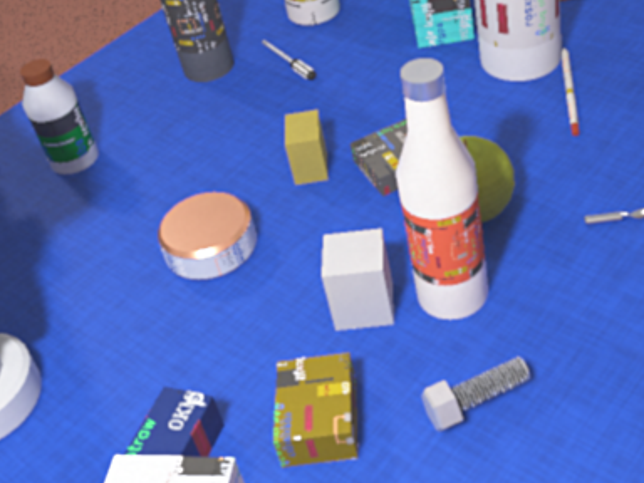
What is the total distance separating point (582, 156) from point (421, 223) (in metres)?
0.259

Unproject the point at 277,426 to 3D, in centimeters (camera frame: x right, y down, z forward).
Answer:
(-3.1, 13.3, 75.4)

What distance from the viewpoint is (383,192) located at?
3.133 ft

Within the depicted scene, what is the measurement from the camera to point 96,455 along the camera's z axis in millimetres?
810

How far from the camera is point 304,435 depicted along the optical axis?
0.744m

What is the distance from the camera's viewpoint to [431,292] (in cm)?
82.3

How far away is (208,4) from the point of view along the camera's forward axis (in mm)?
1093

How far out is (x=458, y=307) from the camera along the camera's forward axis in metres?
0.828

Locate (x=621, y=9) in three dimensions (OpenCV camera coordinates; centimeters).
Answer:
(34.2, -26.4, 111.2)

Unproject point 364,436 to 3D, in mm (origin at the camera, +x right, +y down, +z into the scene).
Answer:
(33, 146, 774)

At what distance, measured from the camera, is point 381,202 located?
95.4 cm

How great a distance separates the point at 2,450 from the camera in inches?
32.72

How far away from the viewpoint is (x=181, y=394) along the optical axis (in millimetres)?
785
